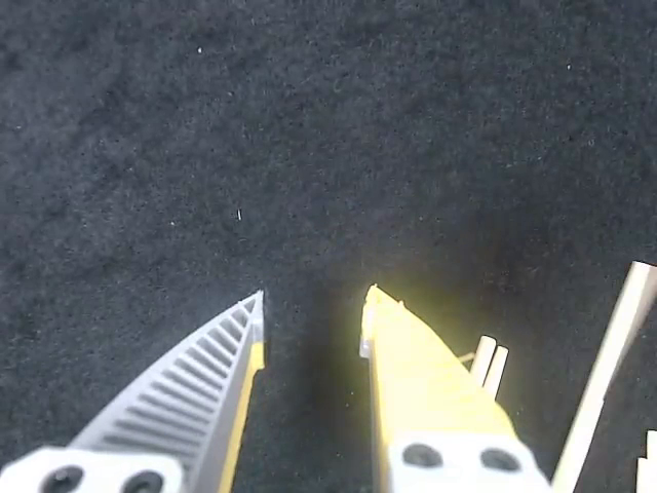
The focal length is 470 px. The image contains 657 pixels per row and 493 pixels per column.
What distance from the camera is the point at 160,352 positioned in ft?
0.522

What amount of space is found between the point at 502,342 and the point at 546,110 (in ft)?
0.283

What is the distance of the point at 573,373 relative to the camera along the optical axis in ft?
0.594

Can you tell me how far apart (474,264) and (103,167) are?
0.131 m

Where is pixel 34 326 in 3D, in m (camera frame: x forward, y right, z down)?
(0.152, -0.092, 0.028)

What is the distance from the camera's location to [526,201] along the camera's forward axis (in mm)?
171

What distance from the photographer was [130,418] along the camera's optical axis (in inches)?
3.25

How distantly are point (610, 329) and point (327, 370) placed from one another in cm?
11.1

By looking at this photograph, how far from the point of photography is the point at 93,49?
14.4 centimetres

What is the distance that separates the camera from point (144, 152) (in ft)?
0.492

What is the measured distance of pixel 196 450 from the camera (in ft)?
0.253

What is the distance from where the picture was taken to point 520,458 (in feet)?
0.243

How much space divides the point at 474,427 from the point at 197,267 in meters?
0.105

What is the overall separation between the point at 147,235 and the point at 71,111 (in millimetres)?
44

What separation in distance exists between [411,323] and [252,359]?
0.130 ft

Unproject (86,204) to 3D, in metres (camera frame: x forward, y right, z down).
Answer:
(0.149, -0.073, -0.011)

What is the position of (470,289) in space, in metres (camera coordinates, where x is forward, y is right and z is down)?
(0.172, 0.056, 0.018)

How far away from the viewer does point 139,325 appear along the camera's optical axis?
0.157 metres
